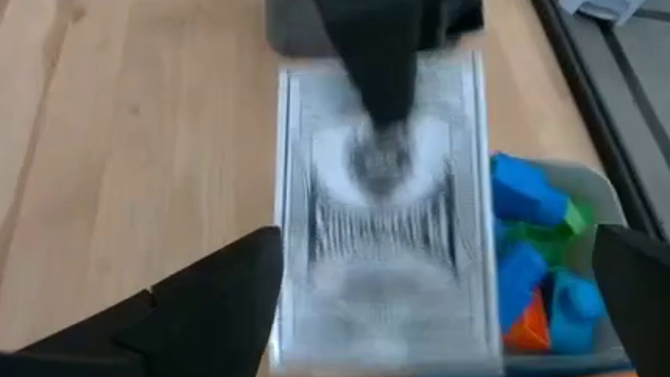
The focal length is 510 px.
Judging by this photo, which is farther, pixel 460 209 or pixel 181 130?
pixel 181 130

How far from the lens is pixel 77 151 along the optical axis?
39.0 centimetres

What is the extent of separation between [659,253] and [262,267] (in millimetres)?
71

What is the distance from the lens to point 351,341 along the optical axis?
143 mm

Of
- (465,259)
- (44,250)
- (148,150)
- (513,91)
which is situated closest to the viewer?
(465,259)

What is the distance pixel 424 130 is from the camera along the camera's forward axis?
0.497 ft

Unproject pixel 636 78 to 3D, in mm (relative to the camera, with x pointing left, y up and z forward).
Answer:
(-1213, 440, 1883)

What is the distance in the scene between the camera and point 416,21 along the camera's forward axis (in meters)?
0.150

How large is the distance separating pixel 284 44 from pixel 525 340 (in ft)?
1.048

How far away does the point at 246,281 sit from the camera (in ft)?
0.289

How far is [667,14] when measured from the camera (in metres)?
2.158

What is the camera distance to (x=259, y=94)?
0.445 meters

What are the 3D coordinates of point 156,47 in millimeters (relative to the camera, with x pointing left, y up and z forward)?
(154, 124, 452)

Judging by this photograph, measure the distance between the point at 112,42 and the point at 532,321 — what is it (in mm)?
402

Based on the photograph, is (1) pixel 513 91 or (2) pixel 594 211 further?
(1) pixel 513 91

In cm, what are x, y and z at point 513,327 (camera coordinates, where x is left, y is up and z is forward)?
(-11.5, -9.0, 31.9)

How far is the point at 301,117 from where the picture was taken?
15.5 cm

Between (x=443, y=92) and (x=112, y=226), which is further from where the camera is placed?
(x=112, y=226)

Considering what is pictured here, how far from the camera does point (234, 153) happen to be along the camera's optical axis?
0.412m

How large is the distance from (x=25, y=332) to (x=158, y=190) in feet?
0.384

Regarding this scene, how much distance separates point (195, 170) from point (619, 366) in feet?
1.064

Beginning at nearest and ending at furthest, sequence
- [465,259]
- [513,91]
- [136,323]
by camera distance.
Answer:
[136,323]
[465,259]
[513,91]

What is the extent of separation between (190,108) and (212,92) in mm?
24
